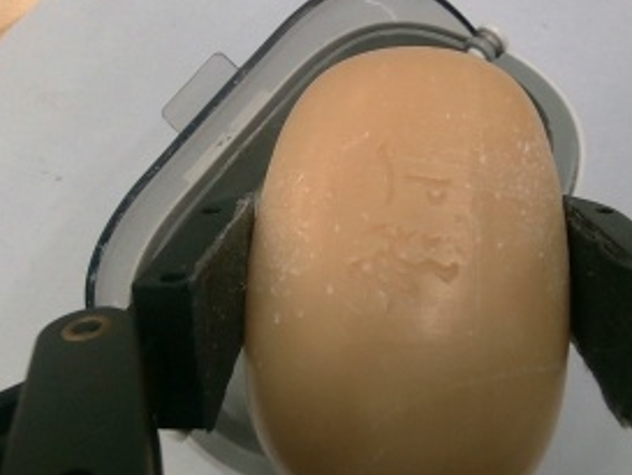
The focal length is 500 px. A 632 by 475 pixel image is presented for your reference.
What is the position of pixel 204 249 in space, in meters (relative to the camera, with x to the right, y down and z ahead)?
(-0.017, 0.002, 0.081)

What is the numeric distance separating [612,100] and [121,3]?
0.611 ft

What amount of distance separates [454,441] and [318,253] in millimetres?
35

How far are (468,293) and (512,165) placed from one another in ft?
0.079

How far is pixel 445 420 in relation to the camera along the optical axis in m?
0.073

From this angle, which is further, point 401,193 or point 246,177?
point 246,177

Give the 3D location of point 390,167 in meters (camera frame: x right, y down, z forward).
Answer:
(0.012, -0.011, 0.080)

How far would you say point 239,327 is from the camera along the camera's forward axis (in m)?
0.091

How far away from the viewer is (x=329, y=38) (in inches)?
5.32

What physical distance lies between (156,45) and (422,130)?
0.480ft

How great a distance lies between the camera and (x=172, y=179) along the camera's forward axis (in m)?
0.130

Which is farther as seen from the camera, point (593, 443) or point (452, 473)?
point (593, 443)

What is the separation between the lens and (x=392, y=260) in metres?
0.075

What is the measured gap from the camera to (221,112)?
0.124 metres

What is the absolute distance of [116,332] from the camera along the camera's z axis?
0.244 feet

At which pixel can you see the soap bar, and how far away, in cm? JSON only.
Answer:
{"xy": [413, 279], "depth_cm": 7.4}

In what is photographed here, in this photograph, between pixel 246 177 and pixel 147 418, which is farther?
pixel 246 177

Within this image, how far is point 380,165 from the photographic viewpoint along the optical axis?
80 mm
